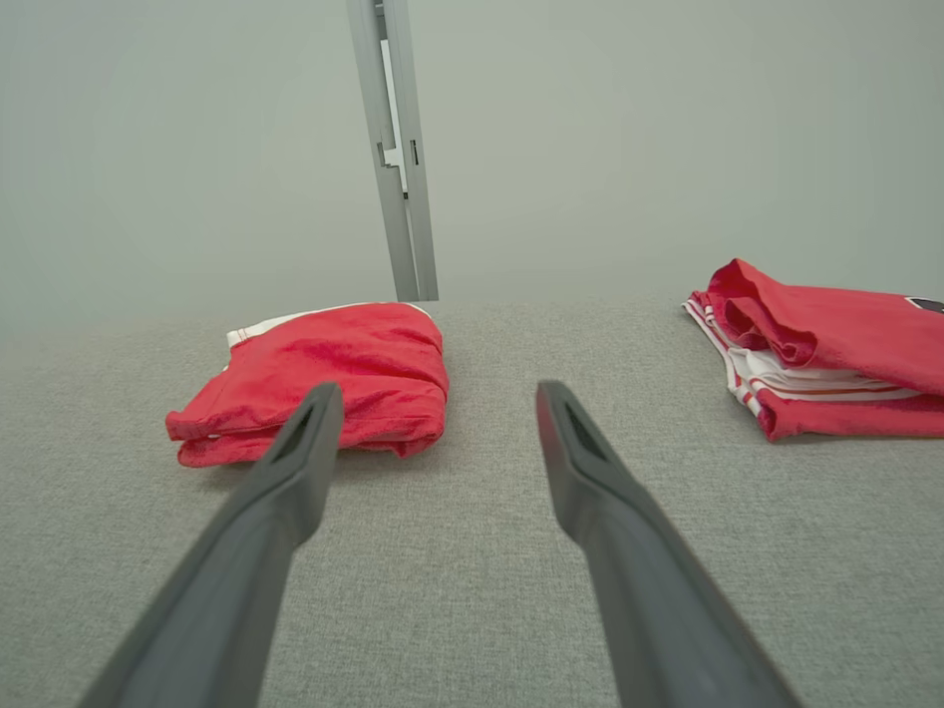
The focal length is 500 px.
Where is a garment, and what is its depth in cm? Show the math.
Pixel: (365, 347)
Edge pixels: (203, 389), (447, 377)
Size in pixels = sqrt((447 - 203)**2 + (389 - 377)**2) = 244 px
Real size ~ 15.2 cm
Depth = focal length * real size / size in pixels = 500 * 15.2 / 244 = 31.1 cm
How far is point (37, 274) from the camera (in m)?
0.99
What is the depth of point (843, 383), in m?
0.28
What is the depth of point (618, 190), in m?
0.72
